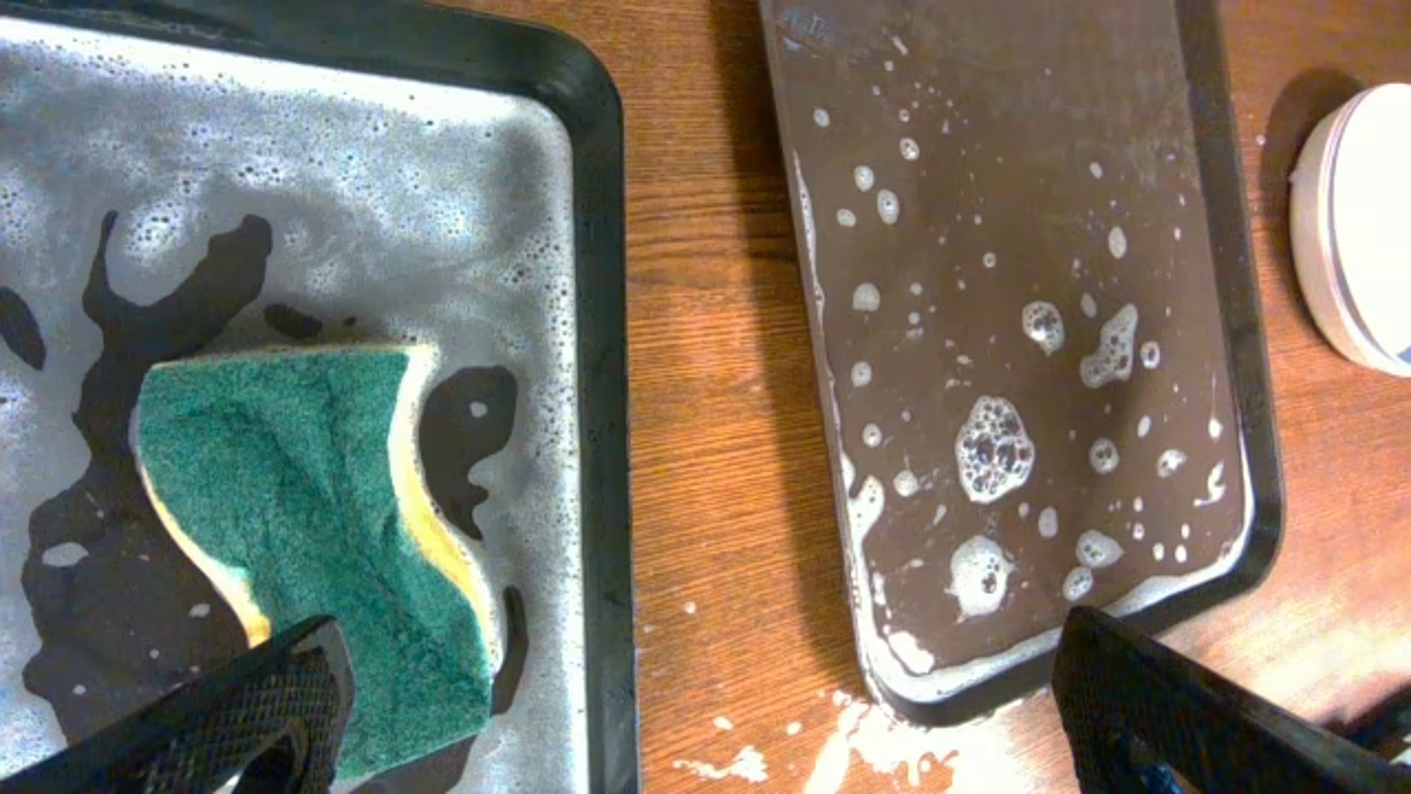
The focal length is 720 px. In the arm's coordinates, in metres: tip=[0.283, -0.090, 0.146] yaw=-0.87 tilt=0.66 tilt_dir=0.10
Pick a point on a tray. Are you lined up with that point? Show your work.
Tray: pixel (345, 151)
Going straight down, the gripper lands at: (515, 531)
Offset right in the picture: about -0.055 m
Offset up in the picture: about 0.119 m
Picture right, in the arm's axes = (cos(yaw), sin(yaw)) = (cos(-0.87), sin(-0.87)) = (0.645, -0.764)
Picture up, in the arm's axes = (-sin(yaw), cos(yaw)) = (0.764, 0.645)
Move = offset right * picture right + offset up * picture up = -0.055 * (0.645, -0.764) + 0.119 * (0.764, 0.645) = (0.055, 0.119) m
Target = tip + move = (0.283, -0.090) + (0.055, 0.119) = (0.338, 0.029) m
Length of the move = sqrt(0.055^2 + 0.119^2) = 0.131 m
Lined up (within 0.02 m)? 0.131 >= 0.02, so no
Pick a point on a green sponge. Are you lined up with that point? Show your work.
Green sponge: pixel (267, 428)
Going straight down, the gripper lands at: (515, 531)
Offset right in the picture: about -0.069 m
Offset up in the picture: about 0.032 m
Picture right, in the arm's axes = (cos(yaw), sin(yaw)) = (cos(-0.87), sin(-0.87)) = (0.645, -0.764)
Picture up, in the arm's axes = (-sin(yaw), cos(yaw)) = (0.764, 0.645)
Move = offset right * picture right + offset up * picture up = -0.069 * (0.645, -0.764) + 0.032 * (0.764, 0.645) = (-0.020, 0.073) m
Target = tip + move = (0.283, -0.090) + (-0.020, 0.073) = (0.263, -0.017) m
Length of the move = sqrt((-0.020)^2 + 0.073^2) = 0.076 m
Lined up (within 0.02 m)? 0.076 >= 0.02, so no
